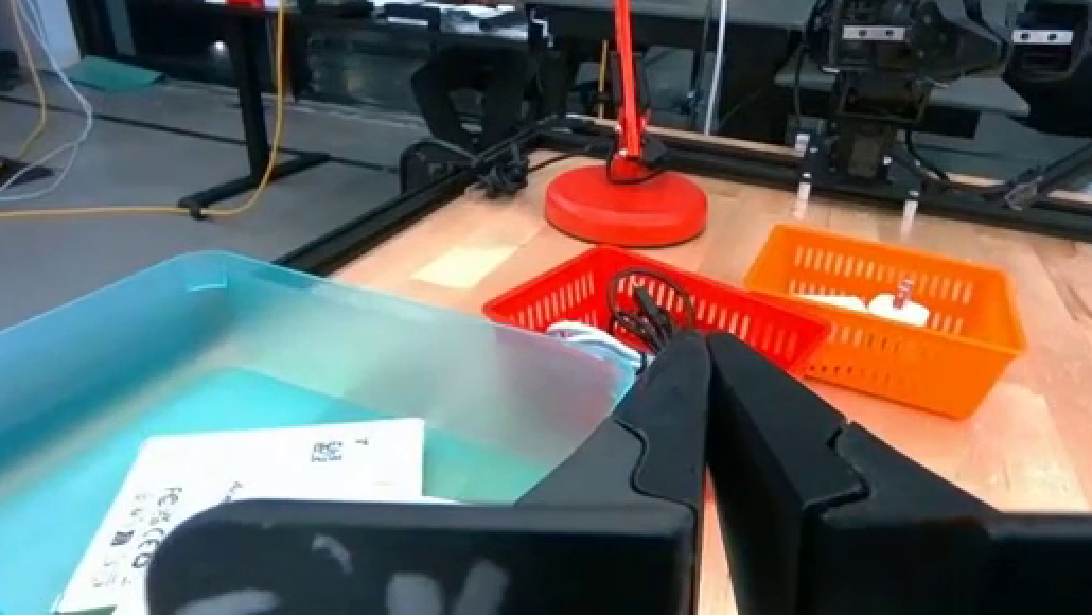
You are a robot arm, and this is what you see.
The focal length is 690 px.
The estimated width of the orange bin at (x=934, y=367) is 5.0 in.
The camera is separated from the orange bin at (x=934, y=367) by 14.7 in.
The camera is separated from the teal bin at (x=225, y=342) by 15.0 in.
